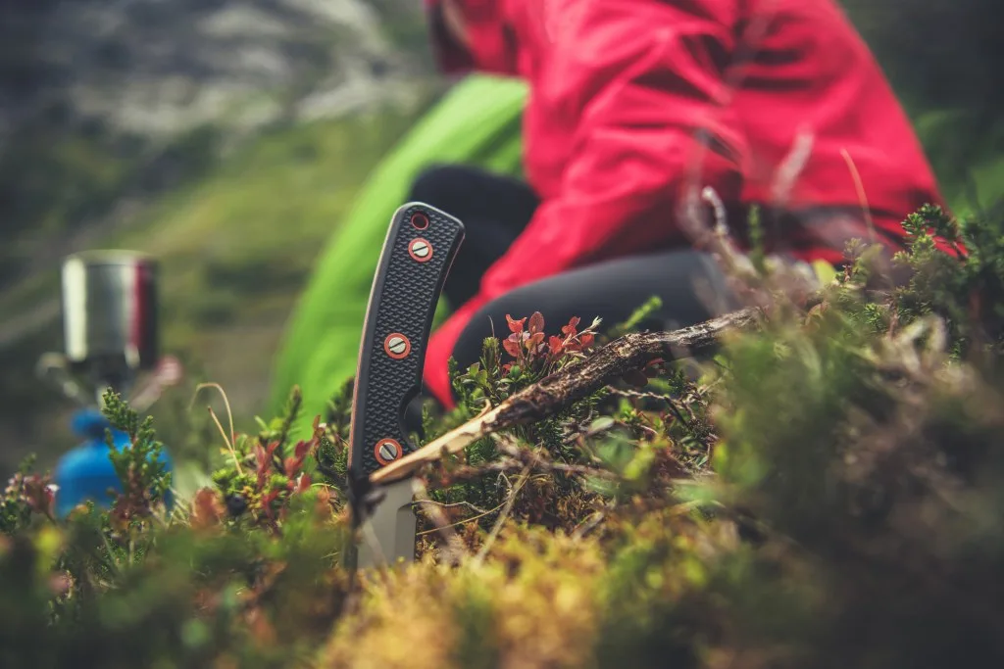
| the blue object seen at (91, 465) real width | 9.7 centimetres |
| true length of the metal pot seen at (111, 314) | 13.0 centimetres |
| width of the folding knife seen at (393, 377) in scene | 2.8 centimetres |
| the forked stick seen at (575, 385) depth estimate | 37.3 centimetres |
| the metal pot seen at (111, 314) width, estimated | 8.9 centimetres |
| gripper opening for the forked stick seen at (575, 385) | 1.4 centimetres |
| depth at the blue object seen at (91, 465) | 76.5 centimetres |
